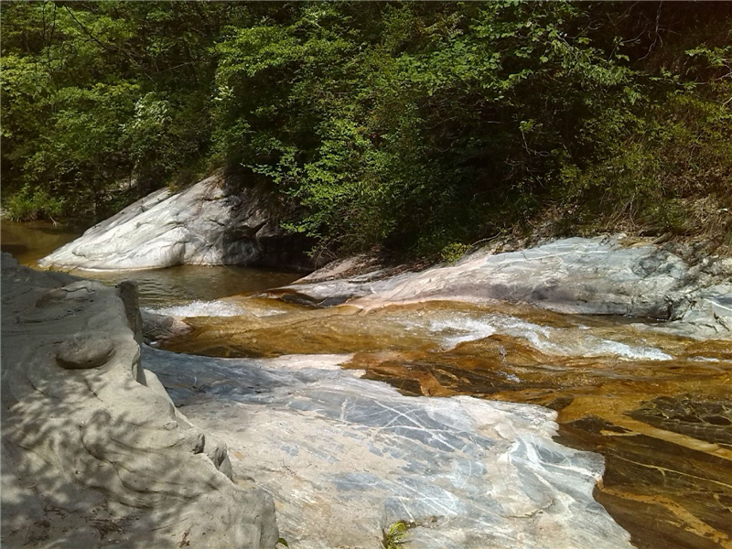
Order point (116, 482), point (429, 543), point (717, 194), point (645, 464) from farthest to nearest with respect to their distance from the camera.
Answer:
point (717, 194)
point (645, 464)
point (429, 543)
point (116, 482)

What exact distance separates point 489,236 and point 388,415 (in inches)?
254

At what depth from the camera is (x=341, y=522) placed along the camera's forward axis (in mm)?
3197

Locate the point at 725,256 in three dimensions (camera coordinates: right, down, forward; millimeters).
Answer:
(4476, -222, 8000)

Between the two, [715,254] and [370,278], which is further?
[370,278]

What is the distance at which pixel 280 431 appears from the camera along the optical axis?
4082mm

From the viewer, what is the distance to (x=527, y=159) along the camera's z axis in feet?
35.2

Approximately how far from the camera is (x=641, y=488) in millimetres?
4051

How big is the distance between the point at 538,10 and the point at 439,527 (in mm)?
8722

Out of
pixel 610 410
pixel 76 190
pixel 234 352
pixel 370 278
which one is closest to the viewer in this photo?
pixel 610 410

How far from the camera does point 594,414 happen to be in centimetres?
509

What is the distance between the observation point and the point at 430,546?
3.18 meters

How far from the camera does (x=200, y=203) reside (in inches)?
623

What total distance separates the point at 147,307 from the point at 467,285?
16.0ft

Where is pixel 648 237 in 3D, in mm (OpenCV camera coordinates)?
(3910, -513, 8891)

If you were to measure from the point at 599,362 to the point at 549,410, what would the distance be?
161 centimetres

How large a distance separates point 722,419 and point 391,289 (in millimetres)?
5258

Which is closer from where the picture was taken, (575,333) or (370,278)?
(575,333)

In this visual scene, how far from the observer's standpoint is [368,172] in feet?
41.4

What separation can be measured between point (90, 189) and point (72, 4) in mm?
6478

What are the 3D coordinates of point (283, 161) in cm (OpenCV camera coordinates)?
(-177, -242, 1373)

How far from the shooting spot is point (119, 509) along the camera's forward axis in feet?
8.57

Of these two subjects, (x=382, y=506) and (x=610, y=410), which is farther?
(x=610, y=410)
